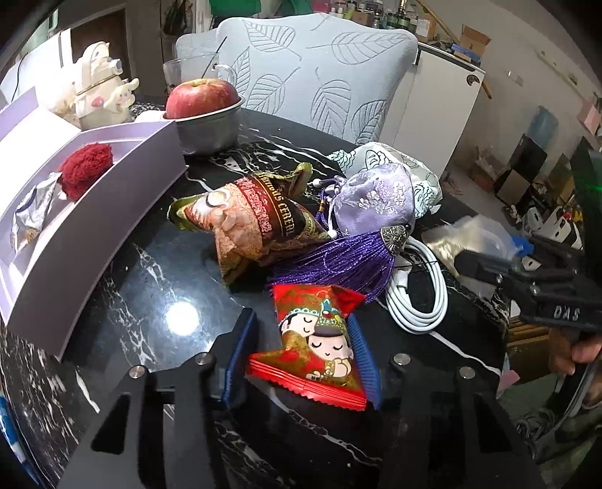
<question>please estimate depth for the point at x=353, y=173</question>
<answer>6.6 in</answer>
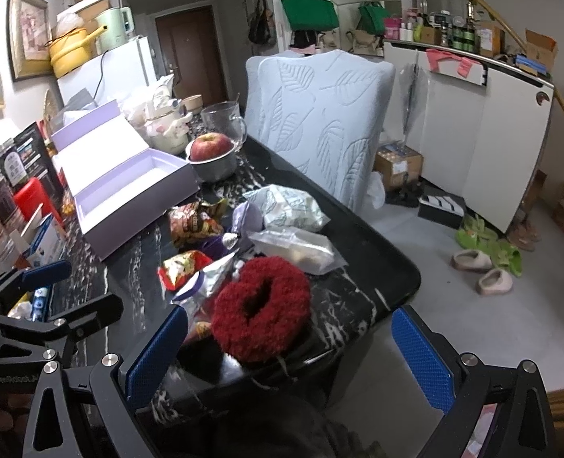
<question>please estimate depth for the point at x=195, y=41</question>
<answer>112.1 in</answer>
